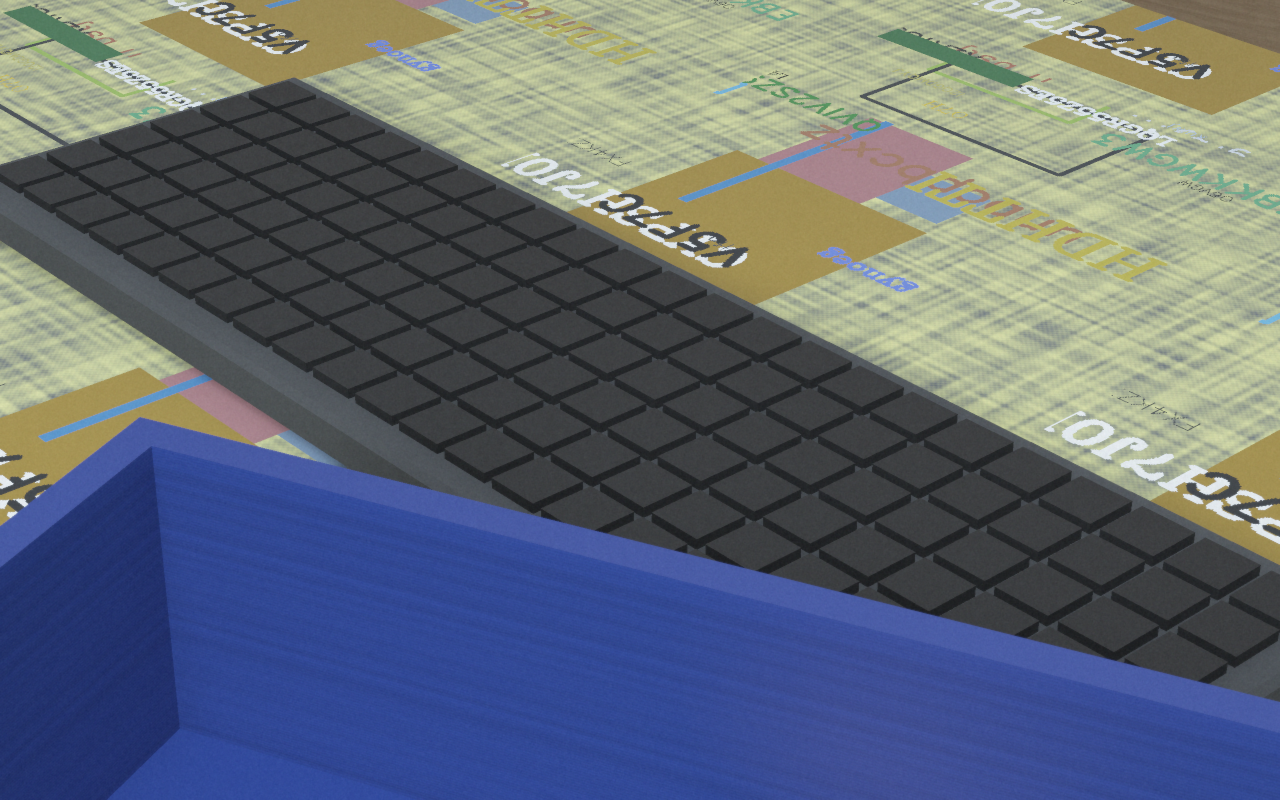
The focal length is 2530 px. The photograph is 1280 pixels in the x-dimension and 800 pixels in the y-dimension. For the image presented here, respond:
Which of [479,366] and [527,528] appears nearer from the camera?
[527,528]

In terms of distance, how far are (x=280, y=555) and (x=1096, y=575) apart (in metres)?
0.192

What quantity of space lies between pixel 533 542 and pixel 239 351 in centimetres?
22.0

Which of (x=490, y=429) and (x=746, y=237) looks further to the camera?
(x=746, y=237)

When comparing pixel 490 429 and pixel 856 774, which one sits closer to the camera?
pixel 856 774

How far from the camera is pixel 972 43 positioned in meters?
0.931

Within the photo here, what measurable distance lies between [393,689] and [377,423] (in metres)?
0.141

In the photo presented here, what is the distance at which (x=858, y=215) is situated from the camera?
2.623ft

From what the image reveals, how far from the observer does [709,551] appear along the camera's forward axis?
0.598 metres

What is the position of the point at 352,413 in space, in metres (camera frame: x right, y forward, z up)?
(-0.075, 0.658, -0.004)

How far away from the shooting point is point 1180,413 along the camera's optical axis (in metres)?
0.690

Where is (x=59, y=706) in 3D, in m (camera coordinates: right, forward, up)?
(-0.117, 0.510, -0.062)

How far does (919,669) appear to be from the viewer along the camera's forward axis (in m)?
0.465

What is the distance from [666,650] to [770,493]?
0.445 feet

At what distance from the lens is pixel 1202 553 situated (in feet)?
1.956

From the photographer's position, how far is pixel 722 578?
0.480 m

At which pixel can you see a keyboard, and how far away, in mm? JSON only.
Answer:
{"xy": [604, 383], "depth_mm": 667}

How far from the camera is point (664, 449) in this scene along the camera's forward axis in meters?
0.640
